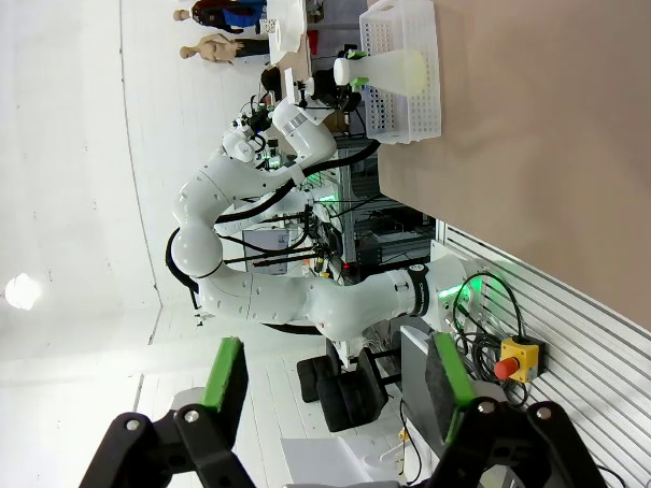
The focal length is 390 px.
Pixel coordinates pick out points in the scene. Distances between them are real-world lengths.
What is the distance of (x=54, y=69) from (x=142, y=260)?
2181 millimetres

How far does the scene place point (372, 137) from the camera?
2.748ft

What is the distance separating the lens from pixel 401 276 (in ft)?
2.945

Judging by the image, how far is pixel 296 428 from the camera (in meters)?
2.590

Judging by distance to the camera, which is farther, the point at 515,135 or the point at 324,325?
the point at 324,325

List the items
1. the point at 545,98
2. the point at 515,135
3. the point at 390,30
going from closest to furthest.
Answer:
the point at 545,98, the point at 515,135, the point at 390,30

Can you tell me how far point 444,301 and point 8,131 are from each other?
13.763 ft

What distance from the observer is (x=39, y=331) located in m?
3.343

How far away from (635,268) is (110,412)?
129.10 inches

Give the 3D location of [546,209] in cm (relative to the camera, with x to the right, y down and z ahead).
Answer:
(30.0, -4.7, 47.2)

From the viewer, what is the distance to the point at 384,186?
1018mm

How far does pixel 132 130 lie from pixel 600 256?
12.468 feet

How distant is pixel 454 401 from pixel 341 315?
2.303 ft

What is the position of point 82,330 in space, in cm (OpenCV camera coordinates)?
(-253.9, 90.6, 346.8)

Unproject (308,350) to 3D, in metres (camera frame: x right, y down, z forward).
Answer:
(-0.153, 0.957, 3.406)

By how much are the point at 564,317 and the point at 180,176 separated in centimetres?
357.4

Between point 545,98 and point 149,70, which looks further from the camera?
point 149,70

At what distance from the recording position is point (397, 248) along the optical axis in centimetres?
222.7

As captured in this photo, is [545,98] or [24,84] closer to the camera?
[545,98]

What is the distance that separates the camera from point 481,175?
1.981ft

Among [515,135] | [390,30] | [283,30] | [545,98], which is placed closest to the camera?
[545,98]

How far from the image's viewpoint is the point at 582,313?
56.8cm

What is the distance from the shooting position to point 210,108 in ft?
11.365
